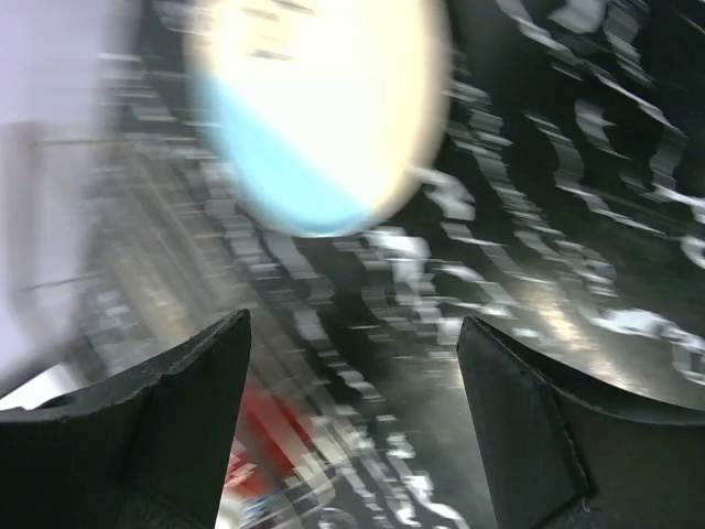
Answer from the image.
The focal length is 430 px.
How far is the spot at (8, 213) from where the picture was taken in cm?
50.3
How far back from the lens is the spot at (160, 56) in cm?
41.1
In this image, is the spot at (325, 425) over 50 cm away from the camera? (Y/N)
N
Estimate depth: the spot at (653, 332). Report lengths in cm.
21.8
